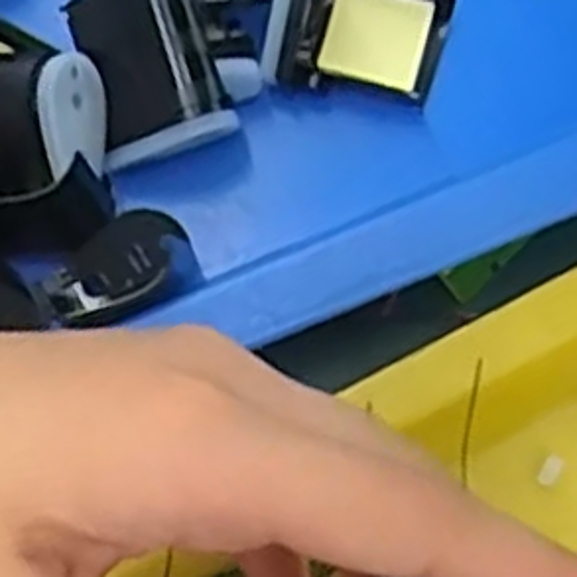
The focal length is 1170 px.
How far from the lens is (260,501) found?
16.1 cm

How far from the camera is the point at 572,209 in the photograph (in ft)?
0.840

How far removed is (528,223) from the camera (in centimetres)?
25.6

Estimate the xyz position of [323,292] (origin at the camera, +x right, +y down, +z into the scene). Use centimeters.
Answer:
(0.8, 0.1, 25.3)

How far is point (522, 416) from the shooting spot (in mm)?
274

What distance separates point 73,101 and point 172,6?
32 mm

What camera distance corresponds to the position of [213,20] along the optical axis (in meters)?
0.295

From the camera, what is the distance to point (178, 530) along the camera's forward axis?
16.3 cm

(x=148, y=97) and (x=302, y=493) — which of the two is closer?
(x=302, y=493)

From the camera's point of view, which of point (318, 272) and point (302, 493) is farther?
point (318, 272)

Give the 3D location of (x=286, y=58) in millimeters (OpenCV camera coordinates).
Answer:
(-1, -56, 290)

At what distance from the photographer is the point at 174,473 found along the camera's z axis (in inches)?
6.30

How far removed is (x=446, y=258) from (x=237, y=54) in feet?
0.254

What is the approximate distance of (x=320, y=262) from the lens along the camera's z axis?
0.254m

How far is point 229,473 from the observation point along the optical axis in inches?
6.33

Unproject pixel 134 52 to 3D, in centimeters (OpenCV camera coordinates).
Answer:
(-3.7, -5.6, 28.4)

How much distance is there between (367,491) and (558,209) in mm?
112

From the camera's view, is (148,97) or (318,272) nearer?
(318,272)

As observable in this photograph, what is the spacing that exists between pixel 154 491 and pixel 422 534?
39 mm

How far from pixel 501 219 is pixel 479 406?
41 mm

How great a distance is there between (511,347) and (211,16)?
0.111 m

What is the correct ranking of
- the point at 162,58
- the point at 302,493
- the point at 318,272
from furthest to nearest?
1. the point at 162,58
2. the point at 318,272
3. the point at 302,493

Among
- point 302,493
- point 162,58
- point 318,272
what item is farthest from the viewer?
point 162,58
